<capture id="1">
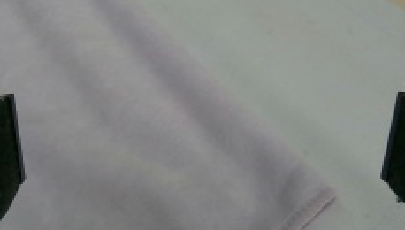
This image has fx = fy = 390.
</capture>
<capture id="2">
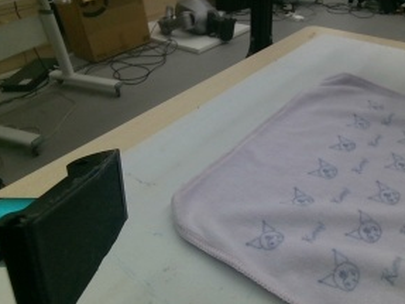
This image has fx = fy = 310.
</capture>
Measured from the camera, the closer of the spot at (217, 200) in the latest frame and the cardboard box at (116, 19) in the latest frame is the spot at (217, 200) in the latest frame.
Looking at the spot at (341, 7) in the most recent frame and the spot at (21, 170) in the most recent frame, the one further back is the spot at (341, 7) in the most recent frame.
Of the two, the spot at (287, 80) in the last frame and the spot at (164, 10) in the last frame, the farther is the spot at (164, 10) in the last frame.
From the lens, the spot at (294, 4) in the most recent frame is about 324.3 centimeters away.
